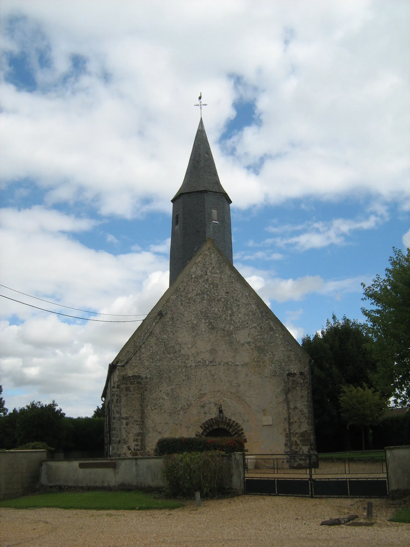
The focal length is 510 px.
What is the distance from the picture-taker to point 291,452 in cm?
1802

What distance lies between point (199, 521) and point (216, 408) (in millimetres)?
8923

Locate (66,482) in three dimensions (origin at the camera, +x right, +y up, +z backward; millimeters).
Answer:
(-3956, -5981, -14672)

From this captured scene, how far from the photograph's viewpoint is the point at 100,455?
32812 mm

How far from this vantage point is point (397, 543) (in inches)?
299

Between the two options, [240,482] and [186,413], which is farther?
[186,413]

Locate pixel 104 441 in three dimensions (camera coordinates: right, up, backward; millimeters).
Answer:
(-4781, -8015, -24531)

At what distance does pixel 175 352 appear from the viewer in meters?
19.0

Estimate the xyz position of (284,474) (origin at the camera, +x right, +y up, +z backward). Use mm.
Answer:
(2086, -5296, -13523)

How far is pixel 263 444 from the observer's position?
714 inches

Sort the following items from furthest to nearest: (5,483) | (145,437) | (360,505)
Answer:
(145,437), (5,483), (360,505)

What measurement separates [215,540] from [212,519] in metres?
1.71

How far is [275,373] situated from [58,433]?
51.1 feet

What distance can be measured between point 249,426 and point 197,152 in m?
15.0

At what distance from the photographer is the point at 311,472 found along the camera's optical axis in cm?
1155

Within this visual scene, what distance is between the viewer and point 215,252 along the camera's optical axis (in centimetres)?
2067

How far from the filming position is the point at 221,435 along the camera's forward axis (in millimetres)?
18375

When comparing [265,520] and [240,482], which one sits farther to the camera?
[240,482]

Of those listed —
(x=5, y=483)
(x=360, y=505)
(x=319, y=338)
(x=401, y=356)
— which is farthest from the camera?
(x=319, y=338)

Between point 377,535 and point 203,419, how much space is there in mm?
10743

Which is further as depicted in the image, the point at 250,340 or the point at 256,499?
the point at 250,340

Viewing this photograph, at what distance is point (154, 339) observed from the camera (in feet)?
62.6

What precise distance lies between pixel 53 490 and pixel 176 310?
7.58 meters
